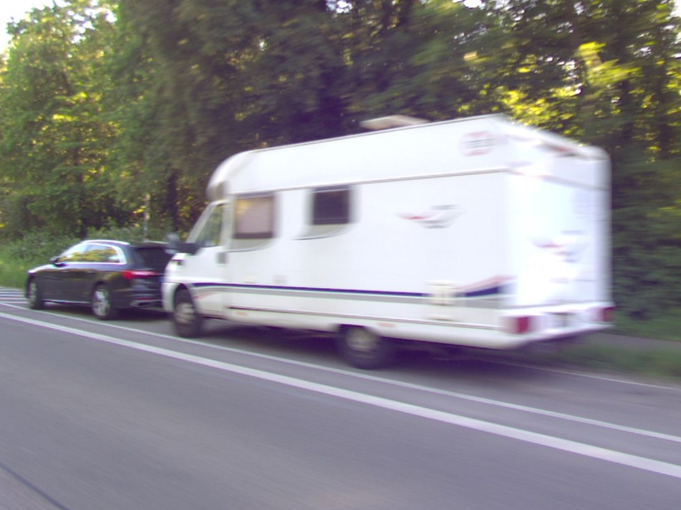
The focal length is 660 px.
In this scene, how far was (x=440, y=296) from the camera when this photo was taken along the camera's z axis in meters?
6.73

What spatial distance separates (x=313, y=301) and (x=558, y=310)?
2.91 metres

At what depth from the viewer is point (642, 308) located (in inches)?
452

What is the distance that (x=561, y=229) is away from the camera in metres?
6.92

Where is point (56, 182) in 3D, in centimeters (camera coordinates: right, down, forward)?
(-1391, -355, 3429)

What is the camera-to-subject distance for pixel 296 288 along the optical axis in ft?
27.3

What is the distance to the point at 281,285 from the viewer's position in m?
8.51

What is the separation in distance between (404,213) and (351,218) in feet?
2.67

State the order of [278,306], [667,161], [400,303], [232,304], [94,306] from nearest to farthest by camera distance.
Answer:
[400,303], [278,306], [232,304], [667,161], [94,306]

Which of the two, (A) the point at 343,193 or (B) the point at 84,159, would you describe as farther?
(B) the point at 84,159

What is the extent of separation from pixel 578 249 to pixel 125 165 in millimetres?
24007

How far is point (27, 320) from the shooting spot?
40.4ft

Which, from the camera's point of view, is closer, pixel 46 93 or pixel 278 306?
pixel 278 306

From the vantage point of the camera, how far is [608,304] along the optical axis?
24.8ft

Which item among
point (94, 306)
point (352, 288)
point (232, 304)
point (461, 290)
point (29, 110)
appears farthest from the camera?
point (29, 110)

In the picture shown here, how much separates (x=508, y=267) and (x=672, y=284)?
6.81 metres

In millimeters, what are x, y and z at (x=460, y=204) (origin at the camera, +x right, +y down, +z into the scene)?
(1229, -494, 6603)

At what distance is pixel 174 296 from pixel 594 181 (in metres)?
6.49

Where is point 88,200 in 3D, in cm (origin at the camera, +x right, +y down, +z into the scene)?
(-1200, -262, 3336)

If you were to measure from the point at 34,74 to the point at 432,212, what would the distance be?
106ft

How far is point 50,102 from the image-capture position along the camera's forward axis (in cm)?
3436

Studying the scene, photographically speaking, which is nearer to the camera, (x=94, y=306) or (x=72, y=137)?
(x=94, y=306)

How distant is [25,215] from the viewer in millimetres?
41755
